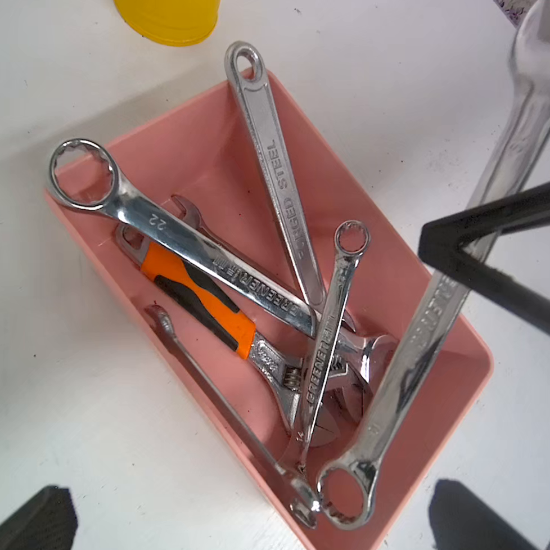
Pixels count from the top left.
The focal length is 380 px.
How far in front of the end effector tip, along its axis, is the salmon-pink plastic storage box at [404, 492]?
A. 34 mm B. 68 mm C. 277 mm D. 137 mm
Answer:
B
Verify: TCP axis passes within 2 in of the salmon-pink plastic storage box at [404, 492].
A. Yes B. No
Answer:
B
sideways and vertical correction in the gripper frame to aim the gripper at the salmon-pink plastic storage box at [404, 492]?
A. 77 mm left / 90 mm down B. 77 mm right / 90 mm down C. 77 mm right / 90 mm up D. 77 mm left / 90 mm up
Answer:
B
